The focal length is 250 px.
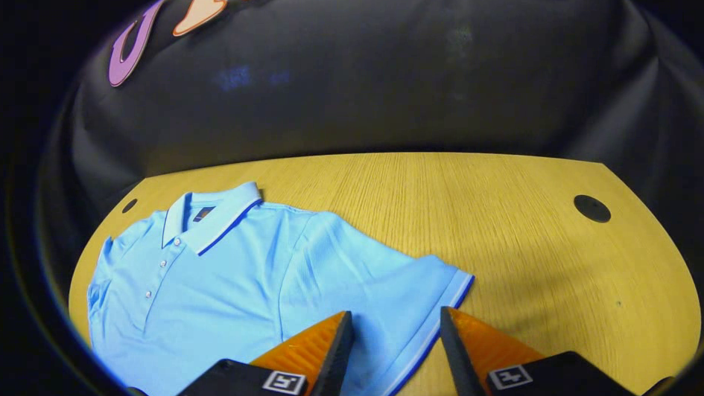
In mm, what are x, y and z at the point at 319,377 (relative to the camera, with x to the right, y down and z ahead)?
(-18, 78, 67)

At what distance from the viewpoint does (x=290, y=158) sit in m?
0.389

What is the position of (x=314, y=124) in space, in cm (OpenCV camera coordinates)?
(-6.1, -12.6, 34.6)

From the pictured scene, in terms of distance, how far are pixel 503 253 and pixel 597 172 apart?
30.9 centimetres

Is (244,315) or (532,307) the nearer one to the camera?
(532,307)

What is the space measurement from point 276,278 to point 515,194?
0.867ft

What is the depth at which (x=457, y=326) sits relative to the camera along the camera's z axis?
0.324 feet

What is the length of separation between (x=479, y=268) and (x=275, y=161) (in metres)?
0.355

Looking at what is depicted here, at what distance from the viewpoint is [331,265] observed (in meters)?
0.188

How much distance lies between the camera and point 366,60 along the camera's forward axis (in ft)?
0.876

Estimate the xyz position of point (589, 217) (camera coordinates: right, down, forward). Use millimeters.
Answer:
(261, 20, 165)

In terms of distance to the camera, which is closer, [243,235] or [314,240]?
[314,240]

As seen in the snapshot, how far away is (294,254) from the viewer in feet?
0.666

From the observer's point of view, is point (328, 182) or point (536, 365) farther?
point (328, 182)

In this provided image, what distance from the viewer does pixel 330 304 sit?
0.155 metres

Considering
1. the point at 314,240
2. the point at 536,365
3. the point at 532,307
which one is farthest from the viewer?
the point at 314,240

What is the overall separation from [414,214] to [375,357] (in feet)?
0.495

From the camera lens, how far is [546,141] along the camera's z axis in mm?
282

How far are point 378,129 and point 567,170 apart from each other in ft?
0.994

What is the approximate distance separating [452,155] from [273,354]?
33.1 centimetres

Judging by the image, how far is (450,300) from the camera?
0.134m

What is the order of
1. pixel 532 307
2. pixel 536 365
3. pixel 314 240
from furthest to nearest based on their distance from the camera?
pixel 314 240
pixel 532 307
pixel 536 365

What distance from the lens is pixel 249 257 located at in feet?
0.686
